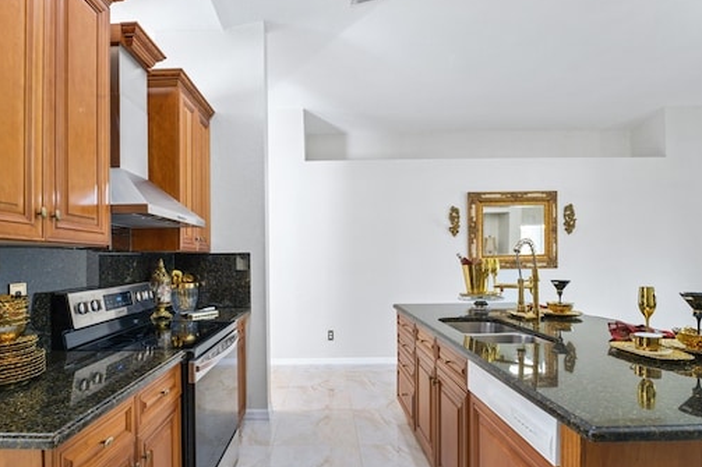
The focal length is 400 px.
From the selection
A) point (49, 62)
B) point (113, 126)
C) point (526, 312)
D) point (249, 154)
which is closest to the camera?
point (49, 62)

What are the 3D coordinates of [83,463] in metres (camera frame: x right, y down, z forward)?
(-0.68, 0.58, 0.92)

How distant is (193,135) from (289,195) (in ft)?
6.42

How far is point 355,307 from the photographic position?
4633 mm

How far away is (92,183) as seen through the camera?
4.69ft

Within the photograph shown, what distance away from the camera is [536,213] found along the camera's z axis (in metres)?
4.93

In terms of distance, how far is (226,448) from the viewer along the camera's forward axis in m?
2.05

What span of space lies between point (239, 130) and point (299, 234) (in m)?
1.74

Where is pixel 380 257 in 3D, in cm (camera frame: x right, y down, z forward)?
(33, 29, 472)

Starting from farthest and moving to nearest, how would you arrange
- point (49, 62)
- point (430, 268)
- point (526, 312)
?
1. point (430, 268)
2. point (526, 312)
3. point (49, 62)

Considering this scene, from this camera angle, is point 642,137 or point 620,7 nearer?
point 620,7

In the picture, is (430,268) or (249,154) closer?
(249,154)

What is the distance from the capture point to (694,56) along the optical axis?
4021 mm

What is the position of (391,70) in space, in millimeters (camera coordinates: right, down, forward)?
(369, -1537, 3882)

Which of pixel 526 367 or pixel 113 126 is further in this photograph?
pixel 113 126

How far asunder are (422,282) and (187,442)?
3528mm

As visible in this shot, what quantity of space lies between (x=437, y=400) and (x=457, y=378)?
0.40 metres

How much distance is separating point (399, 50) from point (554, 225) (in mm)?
2821

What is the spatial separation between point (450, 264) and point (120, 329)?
12.1ft

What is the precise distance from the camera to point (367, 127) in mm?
5100

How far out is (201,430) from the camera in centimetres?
167

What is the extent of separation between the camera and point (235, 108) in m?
3.13

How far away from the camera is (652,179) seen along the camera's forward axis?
5012 mm
